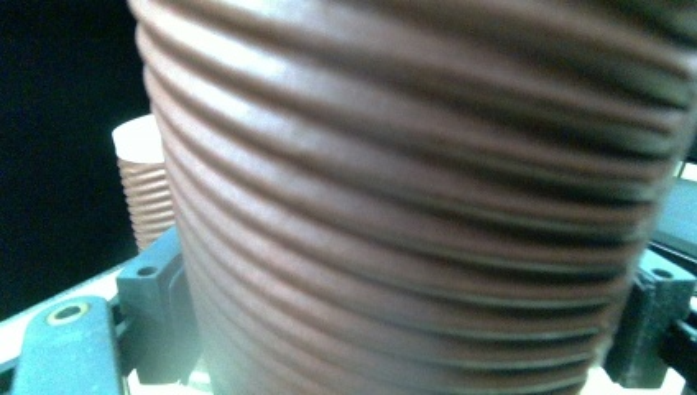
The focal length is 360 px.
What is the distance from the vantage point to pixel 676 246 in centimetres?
76.5

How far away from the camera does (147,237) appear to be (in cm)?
14.7

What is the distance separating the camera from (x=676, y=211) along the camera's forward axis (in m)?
0.880

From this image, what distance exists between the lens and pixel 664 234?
2.624 ft

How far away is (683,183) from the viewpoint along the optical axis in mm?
999
